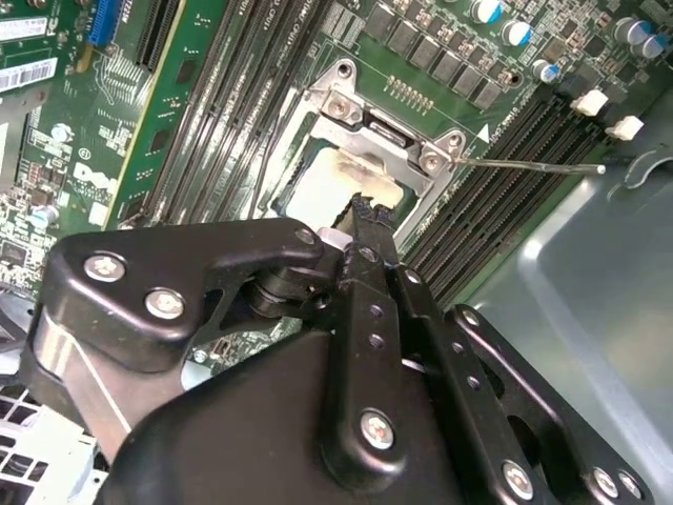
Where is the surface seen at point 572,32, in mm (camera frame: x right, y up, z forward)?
(91, 83, 157)

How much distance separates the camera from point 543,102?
0.170 metres

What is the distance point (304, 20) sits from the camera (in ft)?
0.508

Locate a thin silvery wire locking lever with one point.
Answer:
[527, 163]

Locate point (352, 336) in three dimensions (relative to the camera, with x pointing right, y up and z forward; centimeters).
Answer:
(0.4, -1.6, 8.0)

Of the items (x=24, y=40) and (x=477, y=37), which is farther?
(x=477, y=37)

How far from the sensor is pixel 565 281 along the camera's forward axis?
18.0 cm

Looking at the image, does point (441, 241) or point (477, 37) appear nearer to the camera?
point (477, 37)

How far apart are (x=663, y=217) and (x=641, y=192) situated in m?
0.017

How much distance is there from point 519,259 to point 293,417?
6.88 inches

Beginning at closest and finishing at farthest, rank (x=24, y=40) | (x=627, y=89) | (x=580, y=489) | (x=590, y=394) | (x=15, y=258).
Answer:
(x=580, y=489) < (x=24, y=40) < (x=590, y=394) < (x=627, y=89) < (x=15, y=258)

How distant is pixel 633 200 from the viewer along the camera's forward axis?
168 millimetres

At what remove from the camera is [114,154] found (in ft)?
0.603

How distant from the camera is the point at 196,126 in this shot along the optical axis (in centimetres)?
17.5

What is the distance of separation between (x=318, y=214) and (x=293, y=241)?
8.4 centimetres

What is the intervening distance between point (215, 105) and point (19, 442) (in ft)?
0.720

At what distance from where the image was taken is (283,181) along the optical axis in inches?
7.37

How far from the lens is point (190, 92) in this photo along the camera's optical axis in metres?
0.164
